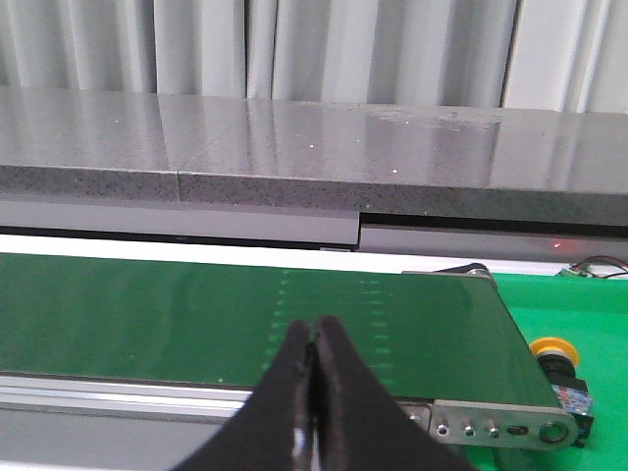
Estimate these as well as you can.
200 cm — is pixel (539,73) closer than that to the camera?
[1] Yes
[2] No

[1] Yes

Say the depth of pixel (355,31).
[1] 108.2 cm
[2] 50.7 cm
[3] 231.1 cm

[1] 108.2 cm

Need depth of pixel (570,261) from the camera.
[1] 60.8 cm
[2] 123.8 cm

[1] 60.8 cm

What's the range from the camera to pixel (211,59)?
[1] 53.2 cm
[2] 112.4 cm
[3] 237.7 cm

[2] 112.4 cm

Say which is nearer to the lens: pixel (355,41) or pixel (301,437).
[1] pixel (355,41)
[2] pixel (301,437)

[2] pixel (301,437)

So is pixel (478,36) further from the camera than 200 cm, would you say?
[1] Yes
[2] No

[2] No

